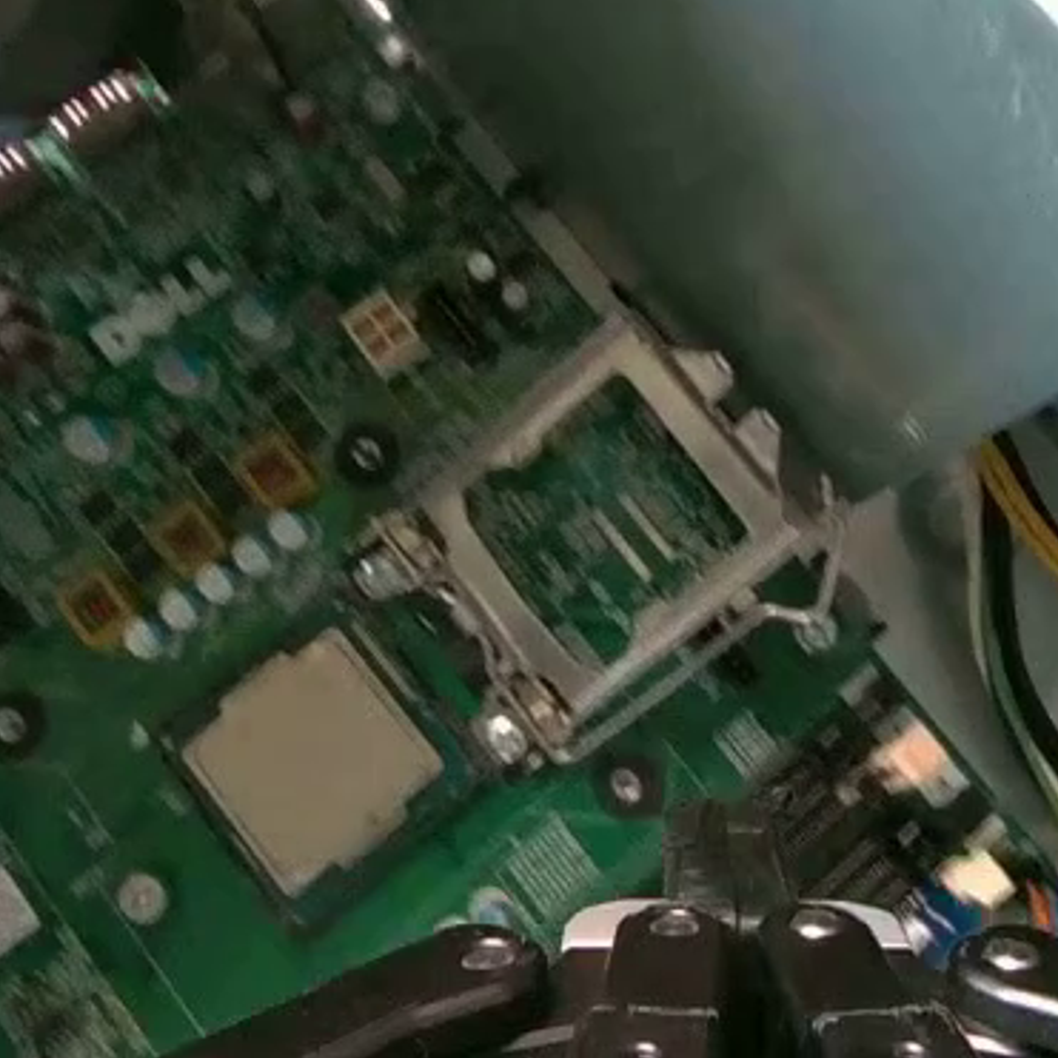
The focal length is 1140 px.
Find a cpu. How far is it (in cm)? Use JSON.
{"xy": [312, 757], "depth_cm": 18.7}
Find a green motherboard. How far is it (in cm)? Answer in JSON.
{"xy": [64, 520], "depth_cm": 19.9}
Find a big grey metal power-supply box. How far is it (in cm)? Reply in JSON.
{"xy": [891, 124], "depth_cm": 10.4}
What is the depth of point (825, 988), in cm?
9.4
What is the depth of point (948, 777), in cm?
18.3
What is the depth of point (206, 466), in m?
0.202
